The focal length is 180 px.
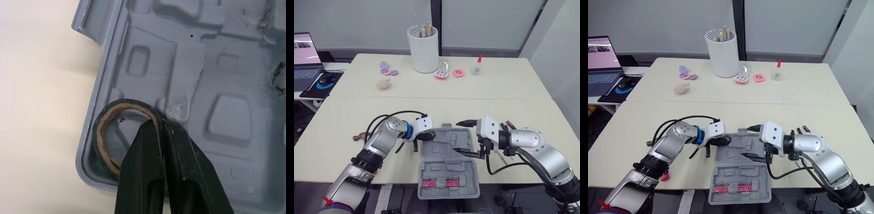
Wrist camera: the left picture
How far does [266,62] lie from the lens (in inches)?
4.51

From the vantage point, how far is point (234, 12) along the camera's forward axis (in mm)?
123

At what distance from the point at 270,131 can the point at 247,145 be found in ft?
0.056

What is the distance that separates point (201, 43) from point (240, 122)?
0.190ft

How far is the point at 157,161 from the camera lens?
6.1cm

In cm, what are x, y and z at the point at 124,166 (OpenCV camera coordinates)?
(-0.7, 2.2, 6.4)

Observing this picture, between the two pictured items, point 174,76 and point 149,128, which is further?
point 174,76

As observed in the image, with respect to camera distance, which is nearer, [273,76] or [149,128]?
[149,128]

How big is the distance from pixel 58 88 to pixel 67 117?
0.073 feet

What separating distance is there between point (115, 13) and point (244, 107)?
9.9 centimetres

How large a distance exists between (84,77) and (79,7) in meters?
0.044

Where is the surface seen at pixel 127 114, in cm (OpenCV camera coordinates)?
(-1.0, 0.4, 10.7)

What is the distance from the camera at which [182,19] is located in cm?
11.9

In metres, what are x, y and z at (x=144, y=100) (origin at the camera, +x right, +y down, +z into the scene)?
(0.001, -0.004, 0.109)

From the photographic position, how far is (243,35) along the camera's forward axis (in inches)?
4.67

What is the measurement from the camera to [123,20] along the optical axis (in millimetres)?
111

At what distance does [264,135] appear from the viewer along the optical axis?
0.347 ft

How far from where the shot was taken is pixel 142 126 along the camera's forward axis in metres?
0.087

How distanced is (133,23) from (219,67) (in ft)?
0.214

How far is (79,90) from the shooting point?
12.1 centimetres
